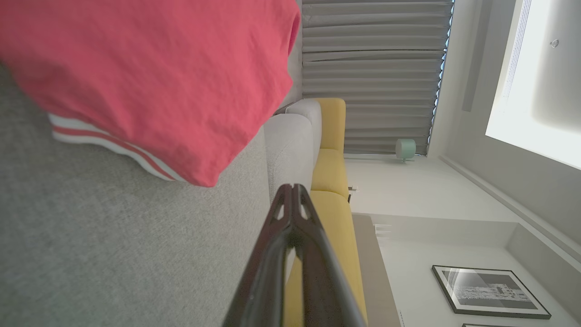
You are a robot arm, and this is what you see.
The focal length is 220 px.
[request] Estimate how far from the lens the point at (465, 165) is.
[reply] Approx. 295.5 cm
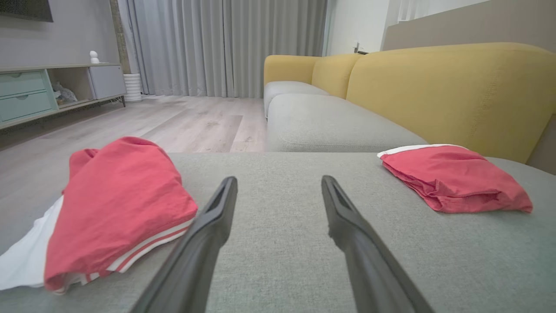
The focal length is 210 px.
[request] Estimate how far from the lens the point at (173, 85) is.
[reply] Approx. 342.0 cm
